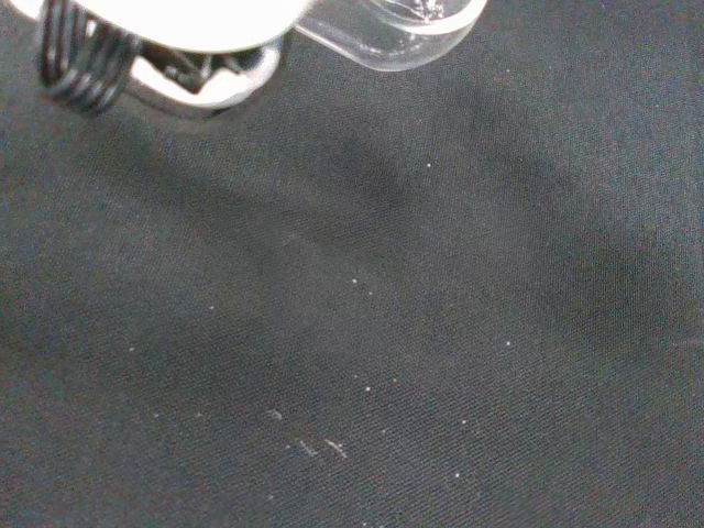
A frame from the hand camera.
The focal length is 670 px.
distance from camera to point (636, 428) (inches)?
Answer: Roughly 6.6in from the viewpoint.
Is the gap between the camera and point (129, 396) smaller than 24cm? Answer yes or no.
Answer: yes
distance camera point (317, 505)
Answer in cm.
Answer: 13.9cm, roughly.
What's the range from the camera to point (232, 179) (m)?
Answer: 0.164m or so.
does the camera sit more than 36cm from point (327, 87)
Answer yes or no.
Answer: no
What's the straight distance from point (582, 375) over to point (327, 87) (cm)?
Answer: About 10.1cm.
